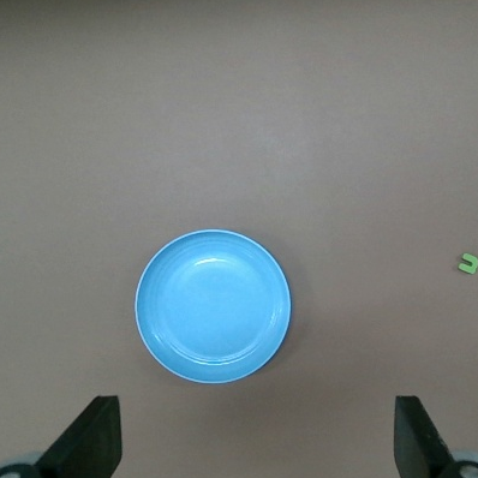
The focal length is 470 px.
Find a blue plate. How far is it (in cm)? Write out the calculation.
Position in the image: (214, 308)
Endpoints: (135, 306), (291, 306)
Size in pixels = 291 - 135 = 156 px
Real size ≈ 19.9 cm
Depth = focal length * real size / size in pixels = 470 * 19.9 / 156 = 60.0 cm
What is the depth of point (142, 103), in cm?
60.7
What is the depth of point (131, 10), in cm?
60.4
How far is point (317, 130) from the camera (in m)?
0.62
